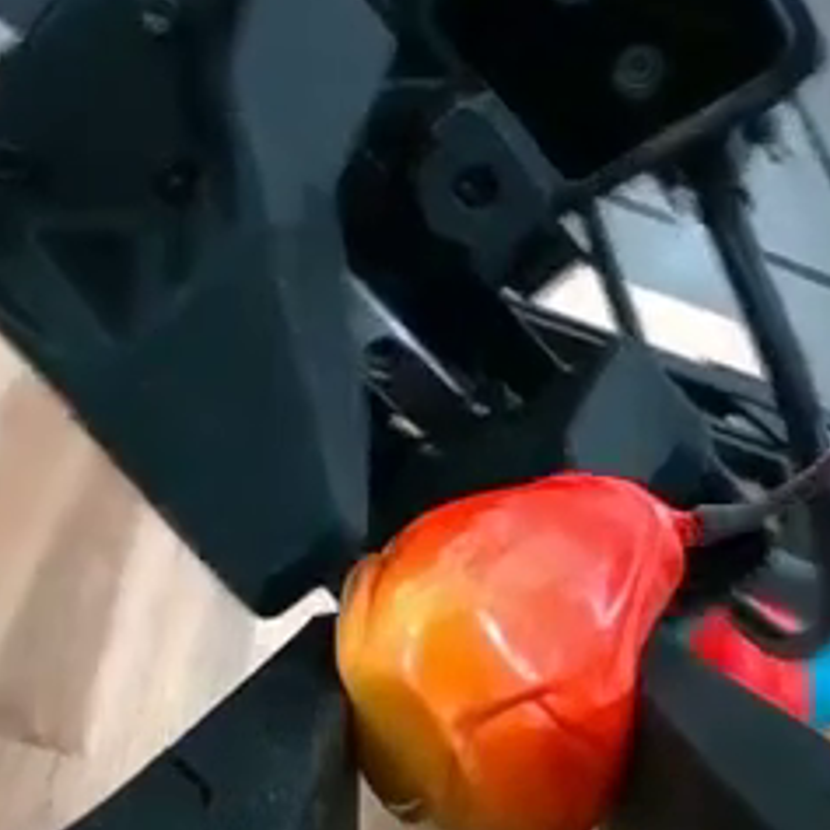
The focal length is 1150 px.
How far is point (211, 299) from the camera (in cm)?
11.0
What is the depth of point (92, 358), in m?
0.118
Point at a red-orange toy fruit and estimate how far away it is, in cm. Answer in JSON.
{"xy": [513, 597], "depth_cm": 8.8}
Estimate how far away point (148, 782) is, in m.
0.071
